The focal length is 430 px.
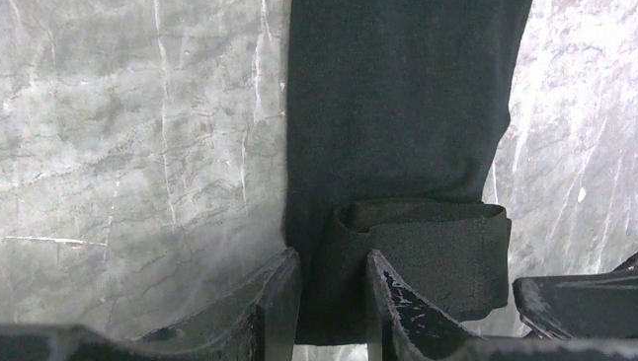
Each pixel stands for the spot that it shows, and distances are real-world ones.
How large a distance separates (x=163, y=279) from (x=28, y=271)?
0.033 m

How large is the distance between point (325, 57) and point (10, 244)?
0.346ft

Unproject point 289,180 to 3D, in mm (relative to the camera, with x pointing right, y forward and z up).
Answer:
(-10, 148, 0)

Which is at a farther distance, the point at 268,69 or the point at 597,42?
the point at 597,42

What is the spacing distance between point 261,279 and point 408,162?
0.082 metres

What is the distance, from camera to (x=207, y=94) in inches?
5.18

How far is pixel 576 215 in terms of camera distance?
26.4 centimetres

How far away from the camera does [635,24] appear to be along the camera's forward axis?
0.920 ft

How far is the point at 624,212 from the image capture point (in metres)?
0.305

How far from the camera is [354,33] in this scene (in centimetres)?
15.3

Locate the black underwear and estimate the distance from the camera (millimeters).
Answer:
(404,85), 164 millimeters

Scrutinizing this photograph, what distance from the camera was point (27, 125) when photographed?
109 millimetres

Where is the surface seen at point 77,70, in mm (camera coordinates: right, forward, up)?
(-61, 114, 28)

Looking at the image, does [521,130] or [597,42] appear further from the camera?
[597,42]

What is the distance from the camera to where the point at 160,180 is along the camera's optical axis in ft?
0.415

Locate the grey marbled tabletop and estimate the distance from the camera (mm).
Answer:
[78,114], 114 mm

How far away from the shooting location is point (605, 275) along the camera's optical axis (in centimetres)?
14.4

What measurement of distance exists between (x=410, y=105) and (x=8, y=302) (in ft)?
0.459
